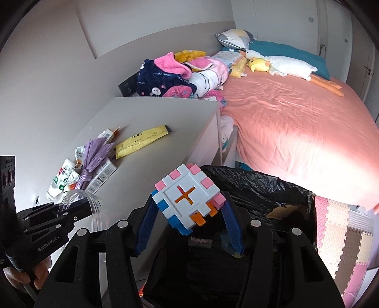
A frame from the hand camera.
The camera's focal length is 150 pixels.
[request] Depth of the pink bed seen at (296, 118) from the viewer (centimetres)?
[reply] 65.7 cm
[request] Depth of the duck plush seen at (279, 64) from the viewer (centimetres)?
[reply] 94.6 cm
[request] Depth of point (173, 83) from the viewer (centimetres)?
[reply] 54.2 cm
